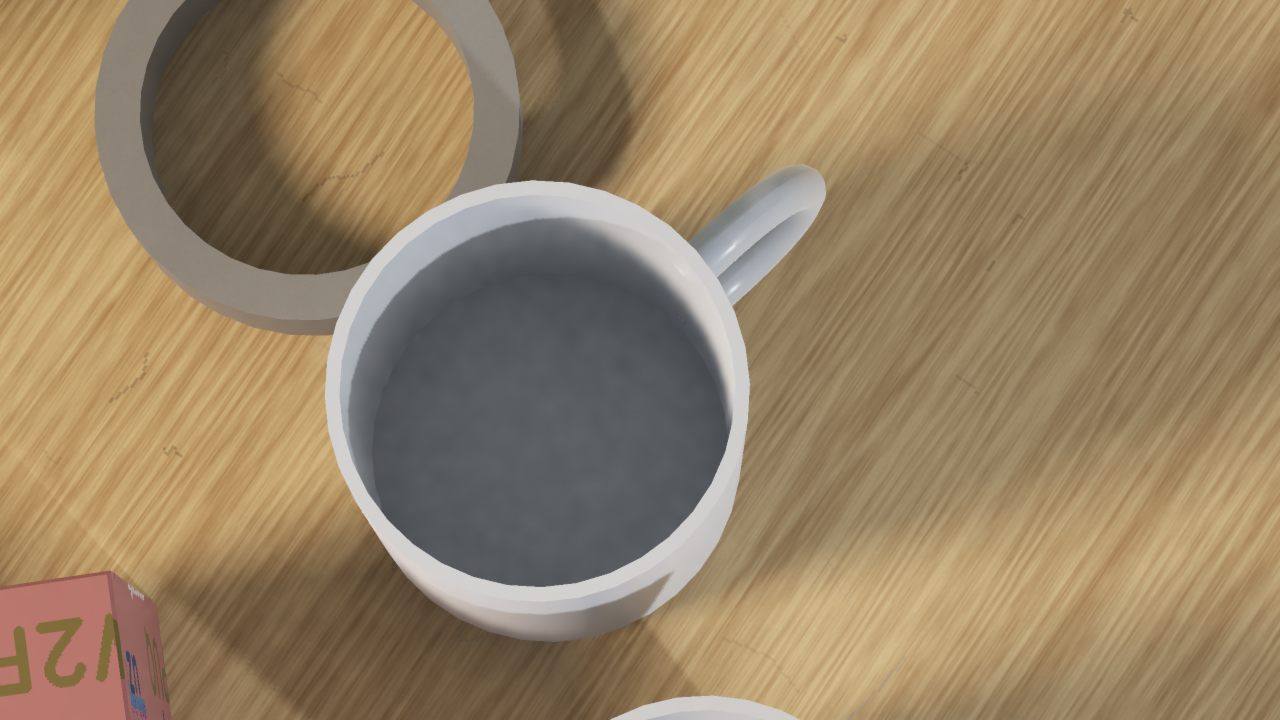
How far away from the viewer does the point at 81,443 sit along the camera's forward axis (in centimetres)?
101.4

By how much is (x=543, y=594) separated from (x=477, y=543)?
106 millimetres

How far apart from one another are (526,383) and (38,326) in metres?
0.114

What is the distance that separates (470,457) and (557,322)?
0.037 m

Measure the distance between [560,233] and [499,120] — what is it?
0.051 metres

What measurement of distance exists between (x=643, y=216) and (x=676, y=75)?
119 mm

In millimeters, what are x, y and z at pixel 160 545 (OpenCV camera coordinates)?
(-110, 43, 1011)

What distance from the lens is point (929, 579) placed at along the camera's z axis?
1009 millimetres

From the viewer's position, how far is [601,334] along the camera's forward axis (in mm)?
1013

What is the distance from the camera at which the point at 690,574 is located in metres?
0.995

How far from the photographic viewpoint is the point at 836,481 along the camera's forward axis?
3.321ft

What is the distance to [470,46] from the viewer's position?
100.2cm

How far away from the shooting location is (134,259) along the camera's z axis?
1020mm

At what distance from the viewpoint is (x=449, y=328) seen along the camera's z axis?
3.325 feet

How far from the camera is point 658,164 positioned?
1023mm

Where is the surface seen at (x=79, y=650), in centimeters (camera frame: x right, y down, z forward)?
(-11.7, 6.1, 92.2)

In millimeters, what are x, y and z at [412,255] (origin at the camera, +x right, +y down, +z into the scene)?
(-48, -22, 929)

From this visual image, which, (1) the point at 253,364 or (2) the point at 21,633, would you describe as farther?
(1) the point at 253,364

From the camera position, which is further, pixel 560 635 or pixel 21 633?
pixel 560 635

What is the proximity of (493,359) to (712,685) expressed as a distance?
9.0 centimetres

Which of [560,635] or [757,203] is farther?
[560,635]
